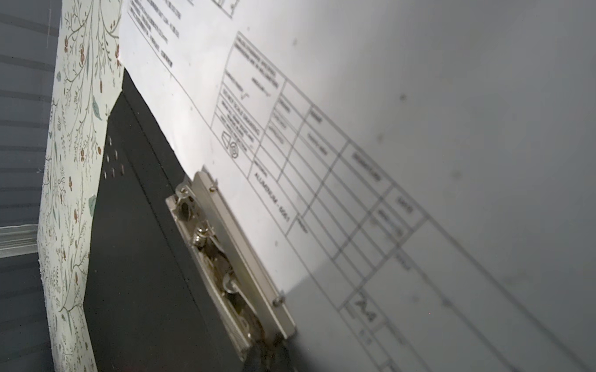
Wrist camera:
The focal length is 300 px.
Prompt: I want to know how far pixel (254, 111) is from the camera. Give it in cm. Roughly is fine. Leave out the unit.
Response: 10

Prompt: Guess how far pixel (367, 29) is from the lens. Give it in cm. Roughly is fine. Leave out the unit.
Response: 7

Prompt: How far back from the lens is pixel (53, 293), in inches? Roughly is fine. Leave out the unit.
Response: 19

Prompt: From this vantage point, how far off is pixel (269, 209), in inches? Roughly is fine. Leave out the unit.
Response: 4

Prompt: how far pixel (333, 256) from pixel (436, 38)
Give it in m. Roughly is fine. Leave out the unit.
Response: 0.05

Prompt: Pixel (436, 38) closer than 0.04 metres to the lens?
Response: Nope

